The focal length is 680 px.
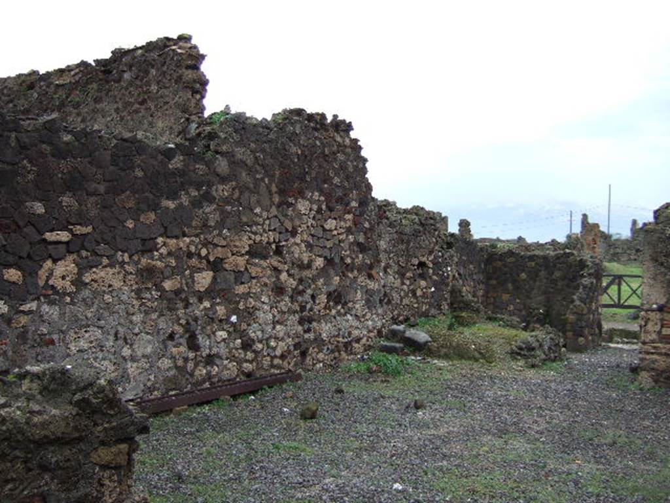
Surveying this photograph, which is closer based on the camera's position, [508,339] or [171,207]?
[171,207]

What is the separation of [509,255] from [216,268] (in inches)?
530

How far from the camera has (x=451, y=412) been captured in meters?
8.05

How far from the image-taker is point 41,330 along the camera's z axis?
6418 millimetres

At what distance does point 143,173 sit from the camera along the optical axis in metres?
7.38

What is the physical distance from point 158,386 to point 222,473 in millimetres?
2200

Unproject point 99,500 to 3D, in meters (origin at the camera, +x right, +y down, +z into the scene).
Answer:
(-1.28, 1.35, 3.71)

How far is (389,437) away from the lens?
6.88m

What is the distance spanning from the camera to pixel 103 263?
274 inches

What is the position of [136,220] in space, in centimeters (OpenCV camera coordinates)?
(-212, -33, 729)

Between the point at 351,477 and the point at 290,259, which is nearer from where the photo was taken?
the point at 351,477

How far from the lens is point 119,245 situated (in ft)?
23.3

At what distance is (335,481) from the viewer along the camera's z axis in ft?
18.0

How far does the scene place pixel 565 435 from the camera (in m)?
7.30

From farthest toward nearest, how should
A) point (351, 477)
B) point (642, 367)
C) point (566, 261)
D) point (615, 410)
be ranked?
point (566, 261)
point (642, 367)
point (615, 410)
point (351, 477)

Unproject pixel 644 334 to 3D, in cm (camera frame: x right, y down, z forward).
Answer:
(474, 127, 1045)

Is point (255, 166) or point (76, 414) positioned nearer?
point (76, 414)

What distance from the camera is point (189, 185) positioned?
26.0ft

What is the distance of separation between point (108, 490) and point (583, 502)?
3519 mm

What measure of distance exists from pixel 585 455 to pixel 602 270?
13012 mm

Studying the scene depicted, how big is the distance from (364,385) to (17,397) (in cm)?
629

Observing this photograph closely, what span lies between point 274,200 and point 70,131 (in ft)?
10.4

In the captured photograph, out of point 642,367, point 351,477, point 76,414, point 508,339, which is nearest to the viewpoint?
point 76,414
